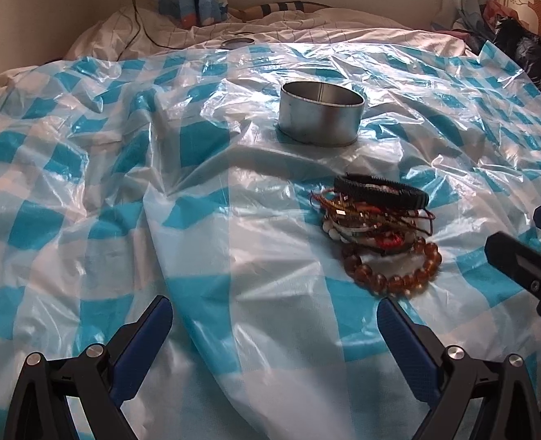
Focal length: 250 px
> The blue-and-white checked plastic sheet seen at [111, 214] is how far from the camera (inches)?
8.4 in
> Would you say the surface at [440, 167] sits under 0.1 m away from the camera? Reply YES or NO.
NO
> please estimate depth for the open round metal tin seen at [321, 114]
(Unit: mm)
237 mm
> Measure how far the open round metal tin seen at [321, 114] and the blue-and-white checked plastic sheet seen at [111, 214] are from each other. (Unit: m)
0.232 m
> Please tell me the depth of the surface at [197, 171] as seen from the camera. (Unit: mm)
247 mm
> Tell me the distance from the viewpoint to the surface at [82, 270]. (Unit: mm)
166 mm
